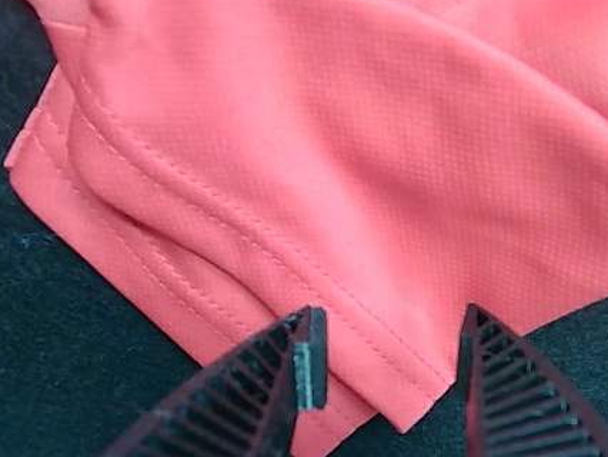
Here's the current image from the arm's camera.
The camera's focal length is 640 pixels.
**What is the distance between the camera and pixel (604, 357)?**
173 millimetres.

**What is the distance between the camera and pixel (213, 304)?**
164 millimetres.

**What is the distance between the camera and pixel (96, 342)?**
184 millimetres.

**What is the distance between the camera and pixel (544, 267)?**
145 millimetres.

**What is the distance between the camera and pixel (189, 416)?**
98 millimetres.

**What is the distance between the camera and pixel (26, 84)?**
162 millimetres.

